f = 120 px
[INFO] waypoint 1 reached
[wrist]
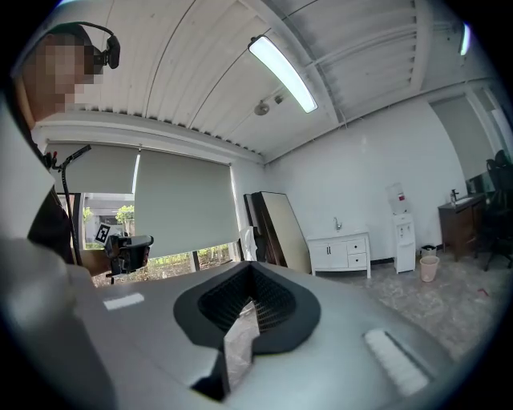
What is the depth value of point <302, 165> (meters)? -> 2.62 meters
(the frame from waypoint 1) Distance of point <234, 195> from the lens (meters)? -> 2.55 meters
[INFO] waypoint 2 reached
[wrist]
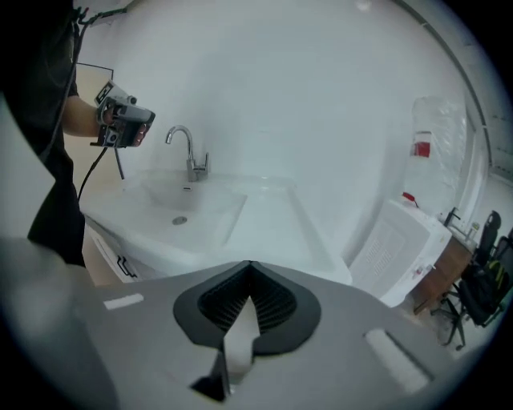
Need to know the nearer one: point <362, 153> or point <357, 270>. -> point <362, 153>
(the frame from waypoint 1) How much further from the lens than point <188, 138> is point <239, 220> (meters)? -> 0.63 meters
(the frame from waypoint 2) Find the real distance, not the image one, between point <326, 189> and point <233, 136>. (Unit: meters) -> 0.54 meters
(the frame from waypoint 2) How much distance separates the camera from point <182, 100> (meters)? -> 0.47 meters
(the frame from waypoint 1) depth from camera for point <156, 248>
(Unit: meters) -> 1.37 meters
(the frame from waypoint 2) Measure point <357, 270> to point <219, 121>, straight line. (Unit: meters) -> 1.37 meters
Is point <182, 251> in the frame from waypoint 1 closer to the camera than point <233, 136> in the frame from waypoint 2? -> no
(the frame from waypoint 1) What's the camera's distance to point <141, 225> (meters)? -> 1.30 meters
